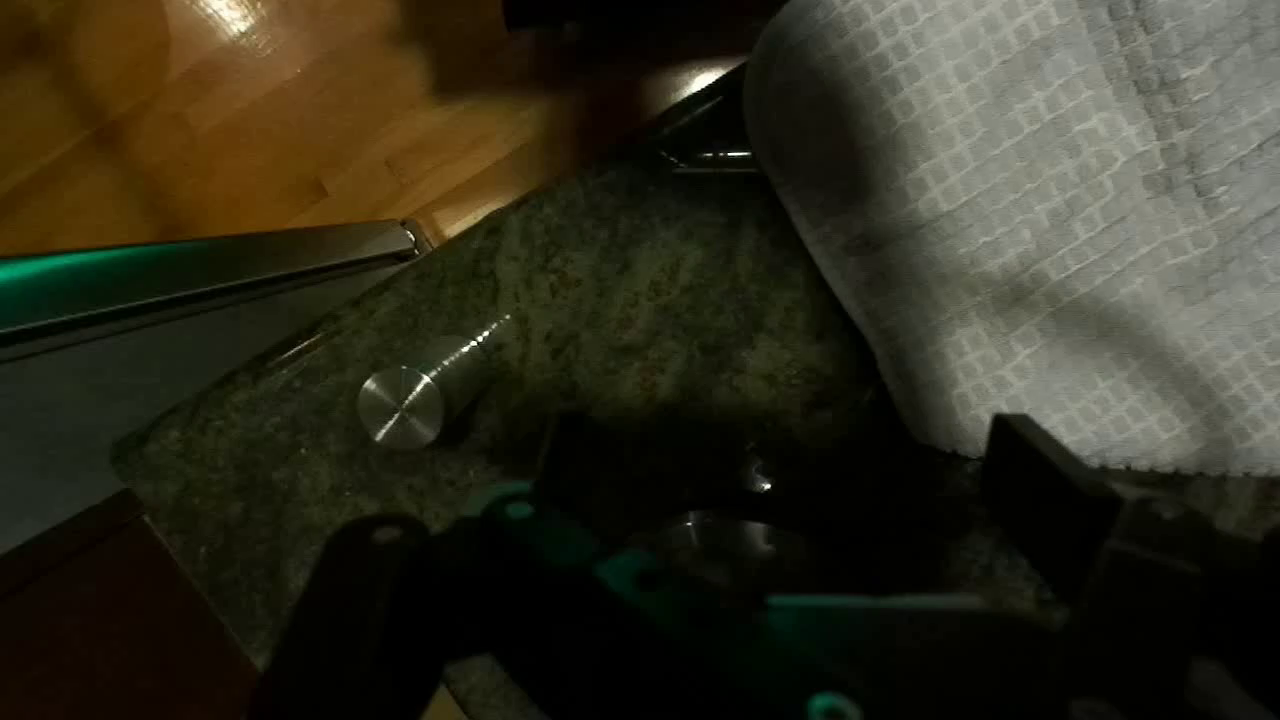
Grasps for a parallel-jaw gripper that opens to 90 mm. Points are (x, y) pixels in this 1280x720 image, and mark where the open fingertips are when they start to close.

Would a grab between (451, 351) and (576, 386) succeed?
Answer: No

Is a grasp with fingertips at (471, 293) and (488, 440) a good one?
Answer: No

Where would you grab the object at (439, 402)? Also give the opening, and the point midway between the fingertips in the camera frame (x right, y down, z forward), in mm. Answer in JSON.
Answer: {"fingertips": [[378, 346], [462, 437]], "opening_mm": 66, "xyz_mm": [-120, 16, 394]}

